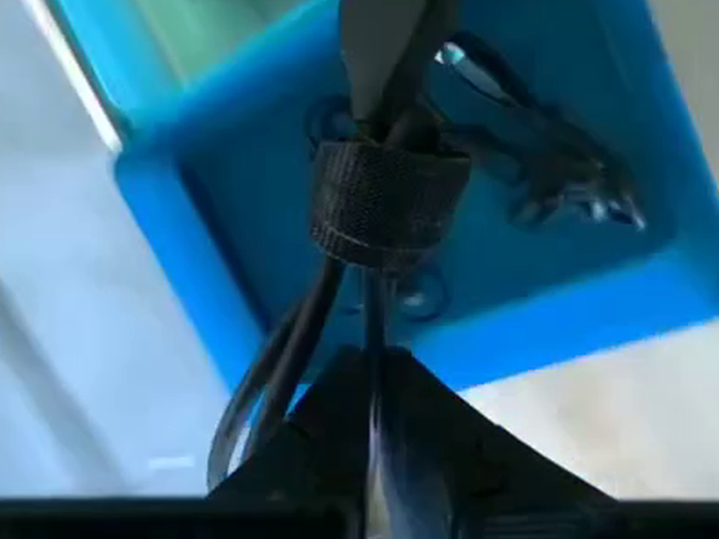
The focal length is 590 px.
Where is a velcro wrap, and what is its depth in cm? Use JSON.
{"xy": [386, 192], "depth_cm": 7.9}
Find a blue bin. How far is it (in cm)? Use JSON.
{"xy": [565, 290], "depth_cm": 30.5}
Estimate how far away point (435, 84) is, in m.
0.302
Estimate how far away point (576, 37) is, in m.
0.278
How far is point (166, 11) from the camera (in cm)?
33.8
